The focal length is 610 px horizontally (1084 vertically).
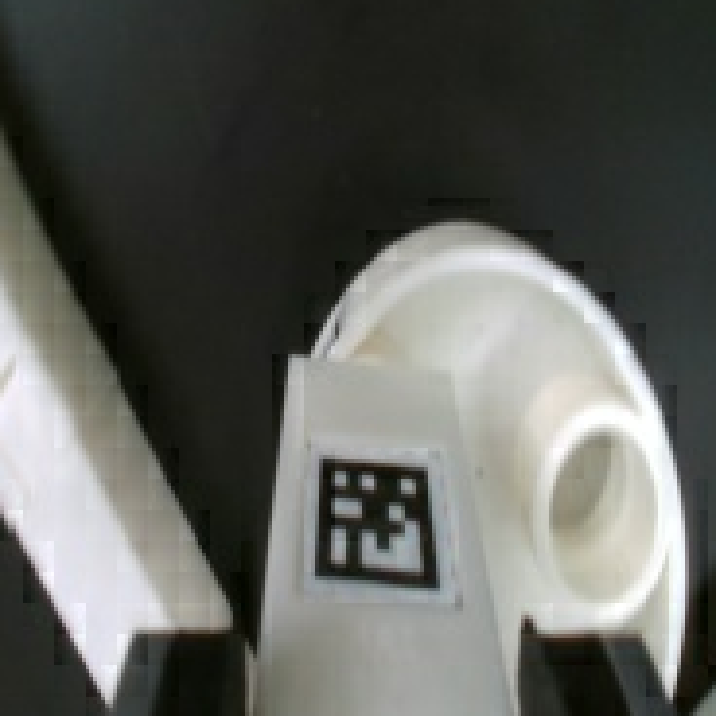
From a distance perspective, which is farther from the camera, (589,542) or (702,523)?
(702,523)

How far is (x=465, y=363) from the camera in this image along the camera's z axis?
0.153 meters

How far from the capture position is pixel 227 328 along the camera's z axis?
173 mm

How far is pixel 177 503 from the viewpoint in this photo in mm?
176

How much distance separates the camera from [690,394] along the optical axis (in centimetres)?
18.1

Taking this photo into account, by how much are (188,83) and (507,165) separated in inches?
3.48

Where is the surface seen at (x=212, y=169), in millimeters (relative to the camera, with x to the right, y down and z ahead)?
(-40, -29, 168)

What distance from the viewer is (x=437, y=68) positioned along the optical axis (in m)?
0.168

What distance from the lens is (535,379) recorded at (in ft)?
0.500

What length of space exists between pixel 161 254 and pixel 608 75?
12.6 cm

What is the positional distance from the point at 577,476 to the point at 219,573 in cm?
10.2

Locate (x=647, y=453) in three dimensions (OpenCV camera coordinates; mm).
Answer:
(69, 13, 150)

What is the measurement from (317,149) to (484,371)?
57mm

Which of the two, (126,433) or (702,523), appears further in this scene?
(702,523)

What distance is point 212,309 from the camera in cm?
17.3

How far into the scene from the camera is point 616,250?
0.576 feet

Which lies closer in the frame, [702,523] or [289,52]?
[289,52]

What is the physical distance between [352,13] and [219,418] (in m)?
0.074

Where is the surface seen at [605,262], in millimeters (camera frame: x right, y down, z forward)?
(70, -15, 176)

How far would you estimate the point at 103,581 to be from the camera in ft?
0.483

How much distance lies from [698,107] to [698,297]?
0.098ft
